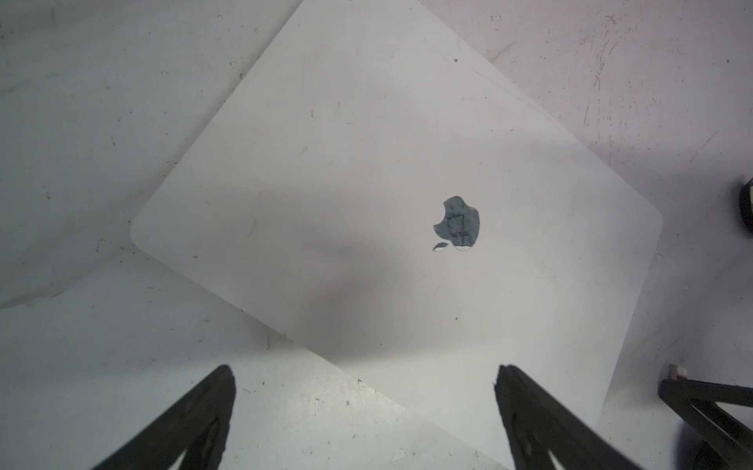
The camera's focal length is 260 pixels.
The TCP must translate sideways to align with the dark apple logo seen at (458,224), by 0.056 m to the right.
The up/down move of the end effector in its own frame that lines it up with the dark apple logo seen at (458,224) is 0.016 m up.
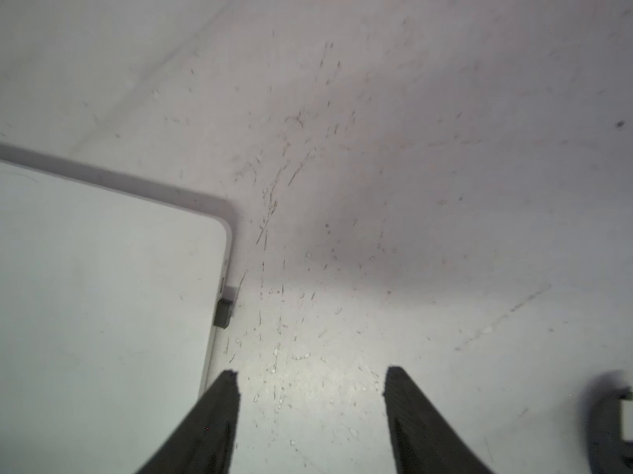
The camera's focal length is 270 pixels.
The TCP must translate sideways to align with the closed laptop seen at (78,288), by 0.136 m to the left.
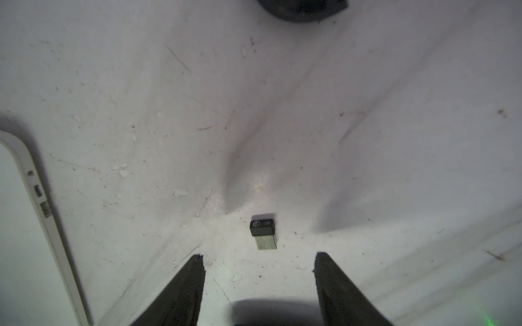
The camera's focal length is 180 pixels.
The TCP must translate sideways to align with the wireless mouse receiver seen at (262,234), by 0.002 m to the right.
